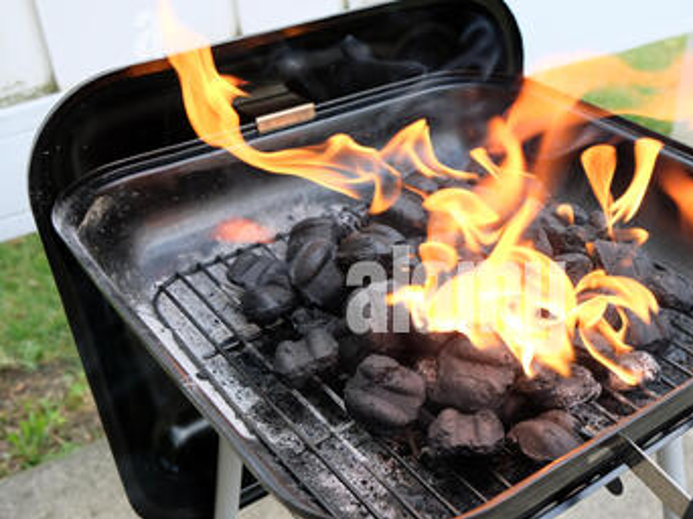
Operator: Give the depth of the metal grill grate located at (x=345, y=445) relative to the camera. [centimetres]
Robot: about 75.6 centimeters
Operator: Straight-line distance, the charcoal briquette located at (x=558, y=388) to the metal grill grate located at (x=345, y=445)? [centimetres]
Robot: about 13.6 centimeters
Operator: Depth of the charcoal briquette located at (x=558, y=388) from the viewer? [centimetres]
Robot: about 76.5 centimeters
